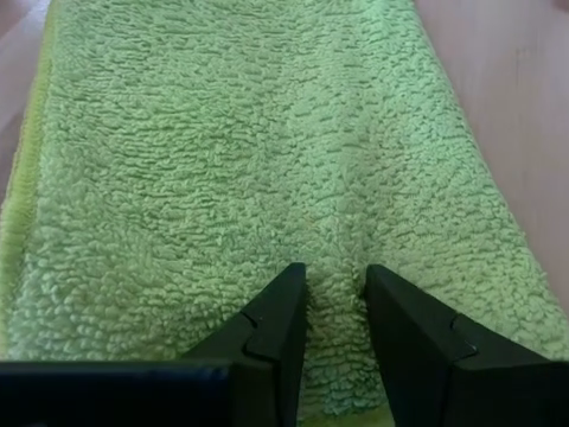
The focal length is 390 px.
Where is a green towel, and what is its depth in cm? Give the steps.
Location: (249, 144)
Edges: (4, 209), (506, 209)
Apparent size = 506 - 4 = 502 px
Real size ≈ 14.4 cm
Depth = focal length × real size / apparent size = 390 × 14.4 / 502 = 11.2 cm
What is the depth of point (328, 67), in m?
0.14
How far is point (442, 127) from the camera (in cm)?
12.8
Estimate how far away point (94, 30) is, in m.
0.14
